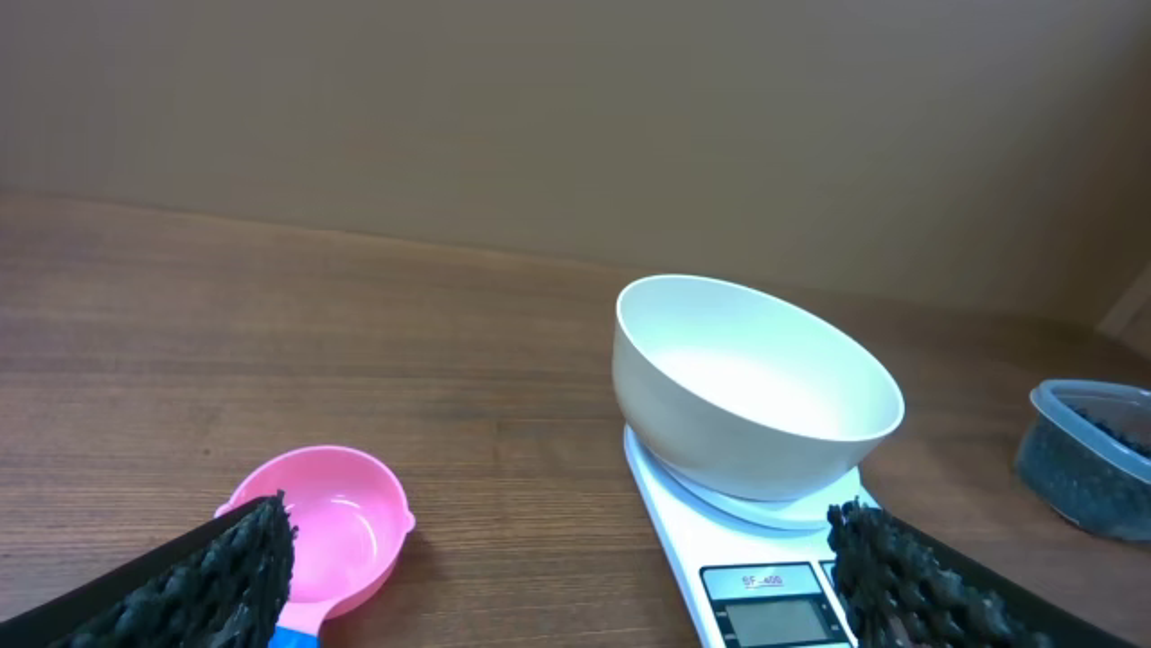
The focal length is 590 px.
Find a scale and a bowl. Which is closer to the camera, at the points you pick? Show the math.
Scale: pixel (745, 546), depth ≈ 30.3 cm
Bowl: pixel (761, 402), depth ≈ 39.8 cm
Comparison: 30.3 < 39.8
Closer: scale
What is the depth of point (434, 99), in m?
0.546
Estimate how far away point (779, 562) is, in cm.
30.0
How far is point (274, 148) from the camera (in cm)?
53.9
